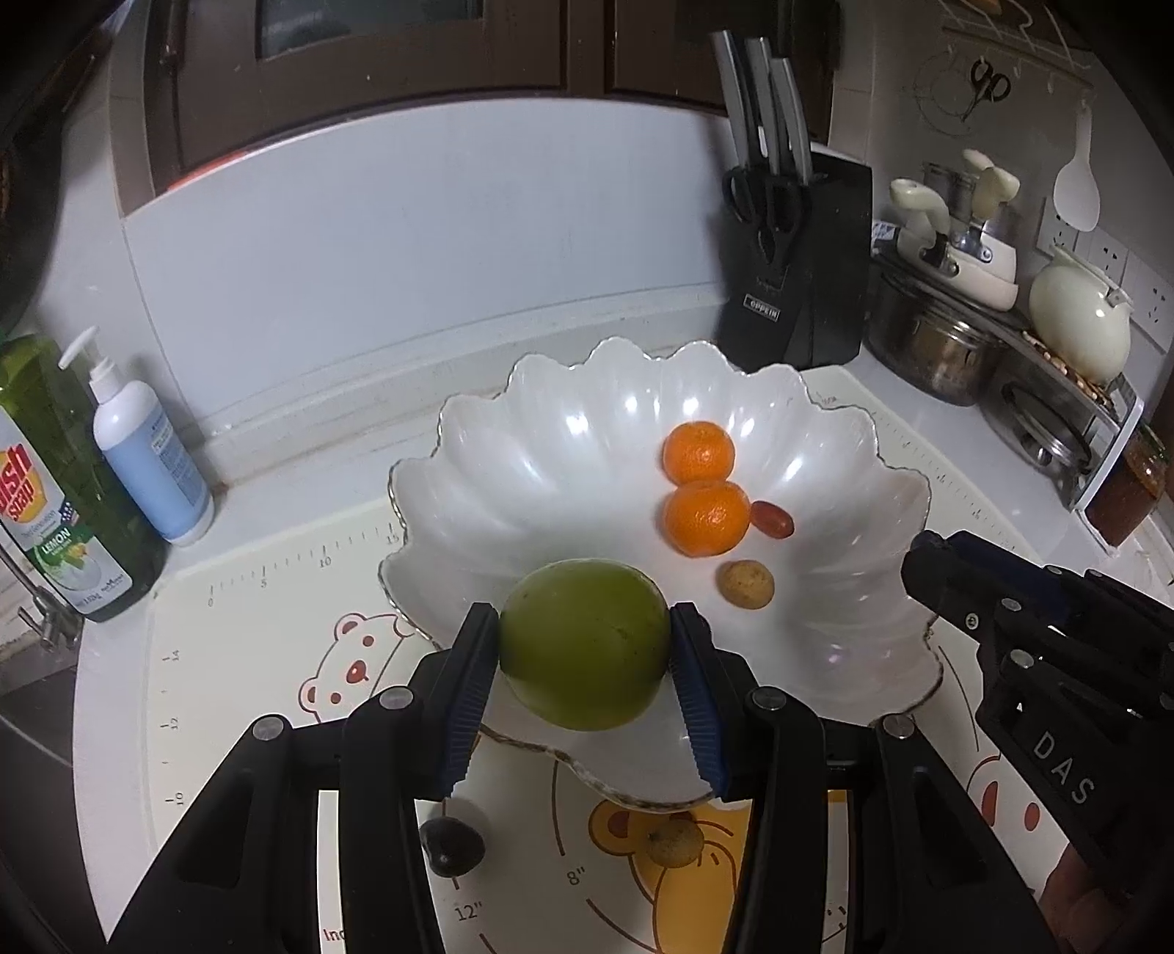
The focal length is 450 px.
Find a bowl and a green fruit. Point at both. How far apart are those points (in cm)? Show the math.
Bowl: pixel (513, 469), depth ≈ 27.5 cm
Green fruit: pixel (583, 644), depth ≈ 9.8 cm
Gap in the image plane ≈ 6.6 cm
Depth gap = 27.5 - 9.8 = 17.7 cm
Straight-line distance = sqrt(gap in the image plane^2 + depth gap^2) = sqrt(6.6^2 + 17.7^2) = 18.9 cm
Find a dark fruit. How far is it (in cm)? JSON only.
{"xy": [451, 845], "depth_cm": 13.3}
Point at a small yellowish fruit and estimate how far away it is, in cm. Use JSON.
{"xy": [673, 841], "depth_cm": 14.2}
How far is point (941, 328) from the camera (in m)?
0.362
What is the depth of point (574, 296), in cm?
37.7
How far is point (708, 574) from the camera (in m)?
0.244
